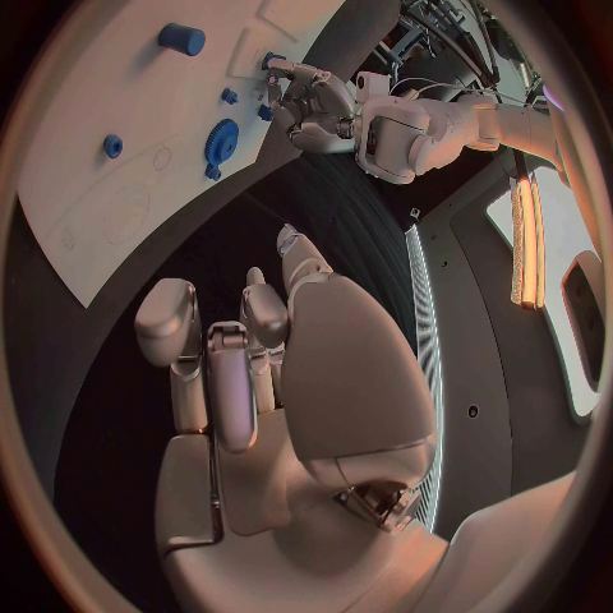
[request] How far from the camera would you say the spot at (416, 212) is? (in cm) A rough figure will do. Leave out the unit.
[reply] 249
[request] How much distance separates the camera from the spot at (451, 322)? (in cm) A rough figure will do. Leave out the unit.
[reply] 126
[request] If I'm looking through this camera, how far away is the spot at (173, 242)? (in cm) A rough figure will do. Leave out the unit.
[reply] 25
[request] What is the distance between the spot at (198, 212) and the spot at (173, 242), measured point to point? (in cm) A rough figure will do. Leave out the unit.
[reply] 7
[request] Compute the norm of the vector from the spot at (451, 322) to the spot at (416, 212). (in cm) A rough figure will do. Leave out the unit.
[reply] 202
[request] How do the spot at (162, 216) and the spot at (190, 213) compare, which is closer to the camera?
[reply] spot at (162, 216)
